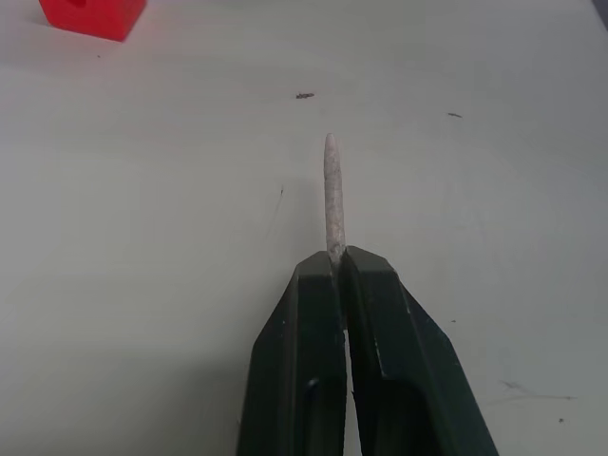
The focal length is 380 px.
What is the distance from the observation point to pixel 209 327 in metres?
0.10

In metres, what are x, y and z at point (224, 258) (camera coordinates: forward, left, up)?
(0.112, 0.024, -0.010)

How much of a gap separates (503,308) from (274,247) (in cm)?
7.3

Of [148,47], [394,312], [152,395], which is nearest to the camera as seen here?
[394,312]

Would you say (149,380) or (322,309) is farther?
(149,380)

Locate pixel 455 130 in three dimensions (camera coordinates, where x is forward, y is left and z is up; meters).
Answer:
(0.152, -0.062, 0.039)

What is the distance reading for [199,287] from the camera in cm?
10.7

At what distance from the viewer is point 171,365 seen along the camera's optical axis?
9.4 centimetres

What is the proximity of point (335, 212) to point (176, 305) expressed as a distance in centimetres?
5.1

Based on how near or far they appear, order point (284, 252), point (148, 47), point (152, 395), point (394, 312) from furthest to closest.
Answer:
point (148, 47) > point (284, 252) > point (152, 395) > point (394, 312)

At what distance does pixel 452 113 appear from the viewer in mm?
158

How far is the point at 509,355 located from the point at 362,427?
0.202 ft

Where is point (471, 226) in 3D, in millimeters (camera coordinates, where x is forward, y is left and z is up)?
(129, -58, 0)

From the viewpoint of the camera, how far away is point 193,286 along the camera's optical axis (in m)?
0.11

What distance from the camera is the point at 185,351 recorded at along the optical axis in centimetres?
9.6

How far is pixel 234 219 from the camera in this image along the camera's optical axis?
120 millimetres

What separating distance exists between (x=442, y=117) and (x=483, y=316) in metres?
0.09

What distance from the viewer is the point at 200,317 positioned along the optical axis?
102 mm

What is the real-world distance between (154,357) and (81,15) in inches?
5.63

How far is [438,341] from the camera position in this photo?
0.07m

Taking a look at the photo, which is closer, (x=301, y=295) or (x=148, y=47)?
(x=301, y=295)

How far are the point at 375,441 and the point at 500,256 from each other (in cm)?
8.4

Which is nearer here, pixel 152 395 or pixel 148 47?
pixel 152 395
